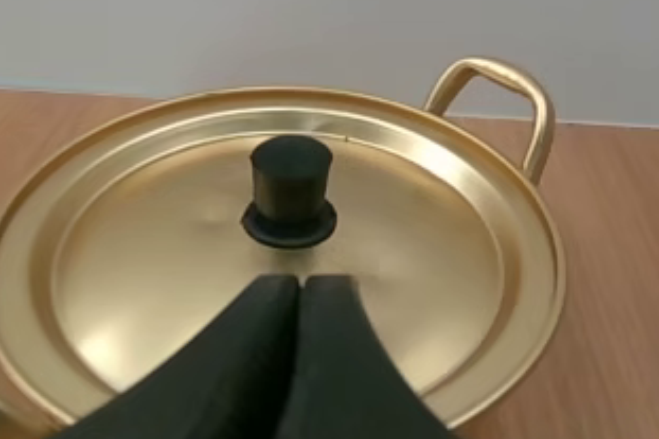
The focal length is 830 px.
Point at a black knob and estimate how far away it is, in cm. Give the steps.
Position in the image: (293, 189)
Edge pixels: (289, 136), (289, 247)
Size in pixels = 247 - 136 = 111 px
Actual size ≈ 3.1 cm
Distance = focal length × actual size / size in pixels = 830 × 3.1 / 111 = 23.2 cm
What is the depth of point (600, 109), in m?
0.450
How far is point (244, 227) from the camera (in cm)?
23.9
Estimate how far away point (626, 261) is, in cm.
35.3
